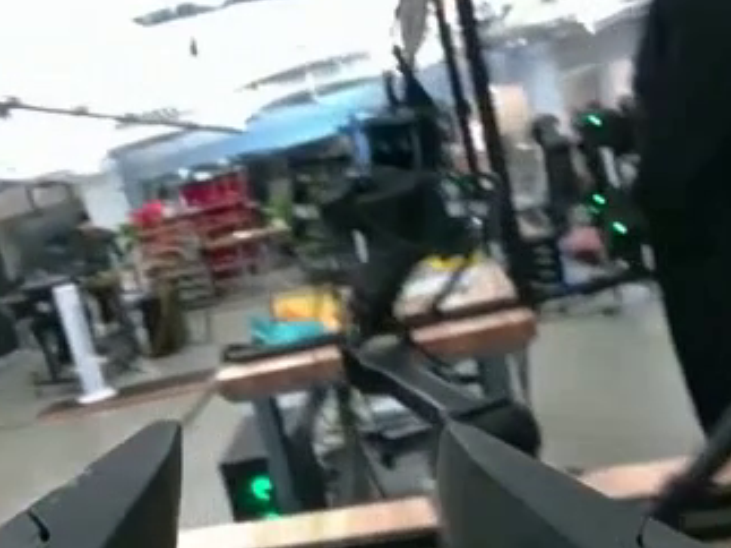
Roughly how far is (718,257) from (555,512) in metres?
1.890

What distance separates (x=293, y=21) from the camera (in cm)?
553.5

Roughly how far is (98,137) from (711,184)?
4.882 metres

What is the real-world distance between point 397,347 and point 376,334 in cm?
4.6

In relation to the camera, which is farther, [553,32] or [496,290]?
[553,32]

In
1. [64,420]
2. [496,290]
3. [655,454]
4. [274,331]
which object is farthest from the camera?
[64,420]

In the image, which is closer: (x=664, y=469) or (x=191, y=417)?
(x=664, y=469)

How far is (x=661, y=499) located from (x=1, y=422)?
5704 millimetres

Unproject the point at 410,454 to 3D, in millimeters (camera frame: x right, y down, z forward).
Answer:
(173, 718, 2930)

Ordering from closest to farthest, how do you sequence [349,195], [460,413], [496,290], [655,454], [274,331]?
[349,195]
[460,413]
[496,290]
[274,331]
[655,454]

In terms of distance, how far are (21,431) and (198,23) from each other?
3300 millimetres

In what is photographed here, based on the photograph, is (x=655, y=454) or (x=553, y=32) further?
(x=553, y=32)

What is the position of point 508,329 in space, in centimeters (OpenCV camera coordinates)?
(30.0, 12.3, 164.1)

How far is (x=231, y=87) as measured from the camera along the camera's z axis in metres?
5.577

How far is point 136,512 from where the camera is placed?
2.85 inches

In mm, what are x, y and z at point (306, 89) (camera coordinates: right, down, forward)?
(-461, -1376, 5622)

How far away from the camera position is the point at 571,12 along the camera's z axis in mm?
5161

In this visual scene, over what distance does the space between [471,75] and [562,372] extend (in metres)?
2.417

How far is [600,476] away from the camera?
881 mm

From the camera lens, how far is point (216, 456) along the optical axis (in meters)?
3.834

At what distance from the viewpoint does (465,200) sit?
2.041 feet

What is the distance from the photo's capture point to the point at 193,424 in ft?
14.640

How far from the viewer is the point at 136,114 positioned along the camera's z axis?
5.613 m
